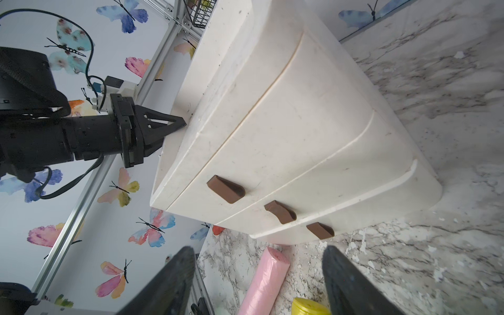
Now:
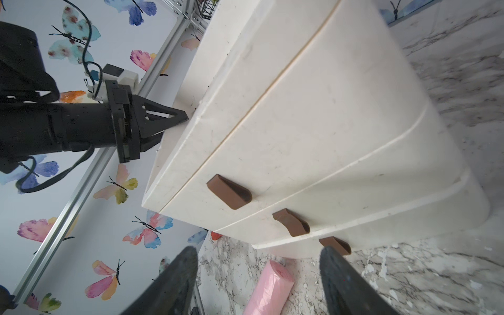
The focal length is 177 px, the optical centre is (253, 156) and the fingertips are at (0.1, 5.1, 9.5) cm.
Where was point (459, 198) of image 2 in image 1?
[411, 184]
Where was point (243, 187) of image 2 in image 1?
[238, 184]
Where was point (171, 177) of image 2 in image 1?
[177, 179]
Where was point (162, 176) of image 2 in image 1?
[169, 179]
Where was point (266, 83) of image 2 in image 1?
[248, 107]
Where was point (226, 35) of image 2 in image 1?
[217, 48]
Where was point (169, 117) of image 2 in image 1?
[169, 124]
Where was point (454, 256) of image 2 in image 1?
[417, 228]
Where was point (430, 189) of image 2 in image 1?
[388, 177]
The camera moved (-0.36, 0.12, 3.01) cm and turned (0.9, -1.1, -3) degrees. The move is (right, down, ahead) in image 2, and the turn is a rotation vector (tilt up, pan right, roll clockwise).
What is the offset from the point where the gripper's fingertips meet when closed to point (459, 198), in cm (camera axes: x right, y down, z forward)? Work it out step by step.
In image 1: (411, 184)
Lens distortion: small
Corrected for the turn = (411, 184) rotated by (-0.9, 1.1, 3) degrees = (416, 196)
Disparity in x = 416 − 459 = -43 px
Pixels from centre = 416 − 253 = 163 px
Depth = (focal length × move right − pixels from centre × move ahead) / disparity = (177 × (-0.36) − 163 × 3.01) / (-43) = (-63.72 − 490.63) / (-43) = -554.35 / (-43) = 12.9 cm
Right of the camera ≈ 15.1 cm
Down from the camera ≈ 2.9 cm
From the fingertips = (right, down, depth) − fingertips = (15.1, 2.9, 12.9) − (0.1, 5.1, 9.5) = (15.0, -2.2, 3.4) cm
If I closed now, would that point be between the fingertips? no
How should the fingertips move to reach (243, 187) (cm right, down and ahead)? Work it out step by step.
In image 1: (238, 184)
Lens distortion: small
Corrected for the turn = (238, 184) rotated by (-0.9, 1.1, 3) degrees = (240, 186)
Disparity in x = 240 − 243 = -3 px, too small to triangulate
Depth by eye ≈ 14.9 cm
Right of the camera ≈ -0.8 cm
Down from the camera ≈ 2.4 cm
From the fingertips = (right, down, depth) − fingertips = (-0.8, 2.4, 14.9) − (0.1, 5.1, 9.5) = (-0.9, -2.7, 5.4) cm
If I closed now, would that point be between the fingertips? no
